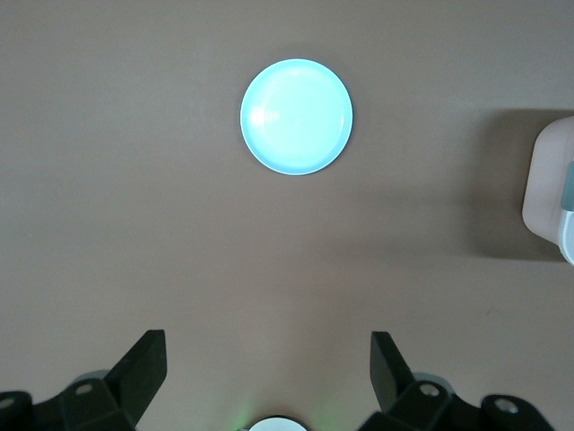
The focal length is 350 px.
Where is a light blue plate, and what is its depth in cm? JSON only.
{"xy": [296, 107], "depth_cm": 58.1}
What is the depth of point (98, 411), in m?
0.092
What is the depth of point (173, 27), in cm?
57.0
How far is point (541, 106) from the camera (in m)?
0.569
